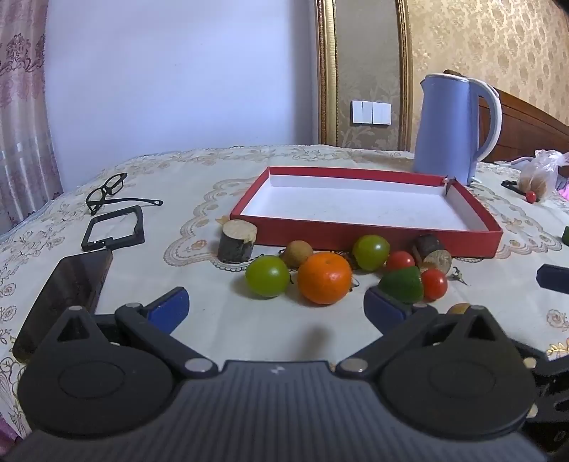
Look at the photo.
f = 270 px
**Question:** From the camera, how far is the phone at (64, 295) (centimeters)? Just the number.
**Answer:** 19.0

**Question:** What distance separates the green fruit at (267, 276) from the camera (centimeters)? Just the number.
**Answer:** 20.4

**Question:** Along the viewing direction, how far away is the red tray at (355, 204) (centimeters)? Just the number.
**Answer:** 36.8

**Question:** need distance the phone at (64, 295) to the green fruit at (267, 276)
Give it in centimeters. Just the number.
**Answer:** 20.3

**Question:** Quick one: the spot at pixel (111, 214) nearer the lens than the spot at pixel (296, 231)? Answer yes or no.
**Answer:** no

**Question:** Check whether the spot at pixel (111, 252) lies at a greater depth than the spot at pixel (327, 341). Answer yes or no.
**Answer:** yes

